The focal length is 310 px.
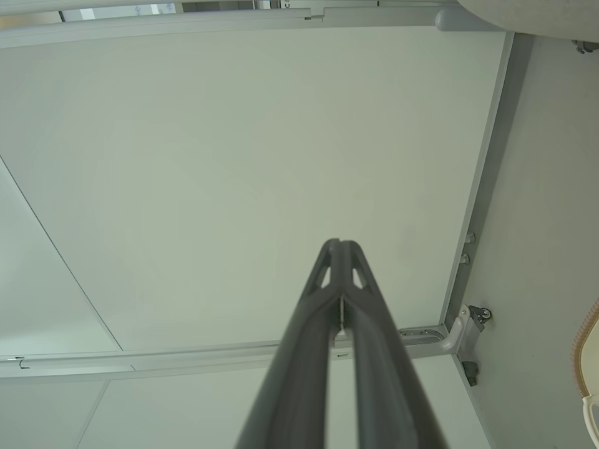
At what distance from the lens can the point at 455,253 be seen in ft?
2.957

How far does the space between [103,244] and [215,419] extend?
592 millimetres

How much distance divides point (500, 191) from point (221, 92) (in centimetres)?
74.0

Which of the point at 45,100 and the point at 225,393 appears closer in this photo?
the point at 45,100

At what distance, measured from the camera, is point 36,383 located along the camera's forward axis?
1.076 metres

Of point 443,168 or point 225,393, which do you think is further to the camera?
point 225,393

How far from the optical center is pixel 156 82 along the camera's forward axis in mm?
677

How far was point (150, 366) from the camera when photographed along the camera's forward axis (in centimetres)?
108.6

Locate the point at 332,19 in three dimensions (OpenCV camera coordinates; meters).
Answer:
(0.066, -0.410, 0.599)

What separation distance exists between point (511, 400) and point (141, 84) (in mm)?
1208

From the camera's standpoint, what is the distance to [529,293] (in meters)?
0.680

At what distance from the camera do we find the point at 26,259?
0.928 metres

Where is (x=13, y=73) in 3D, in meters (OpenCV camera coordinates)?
(-0.601, -0.317, 0.672)

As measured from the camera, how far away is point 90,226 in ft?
2.859

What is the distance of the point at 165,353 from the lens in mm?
1141

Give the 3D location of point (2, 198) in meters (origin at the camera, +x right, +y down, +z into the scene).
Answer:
(-0.752, -0.066, 0.823)

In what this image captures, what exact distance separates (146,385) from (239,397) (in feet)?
1.059

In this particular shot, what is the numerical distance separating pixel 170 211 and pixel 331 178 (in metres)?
0.432

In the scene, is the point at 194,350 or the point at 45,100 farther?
the point at 194,350

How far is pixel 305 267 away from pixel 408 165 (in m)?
0.418

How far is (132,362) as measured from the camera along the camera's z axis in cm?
110.2

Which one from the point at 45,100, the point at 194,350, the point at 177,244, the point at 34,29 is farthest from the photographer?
the point at 194,350

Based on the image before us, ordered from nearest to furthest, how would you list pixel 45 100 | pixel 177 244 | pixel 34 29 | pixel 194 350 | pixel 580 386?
pixel 580 386 < pixel 34 29 < pixel 45 100 < pixel 177 244 < pixel 194 350
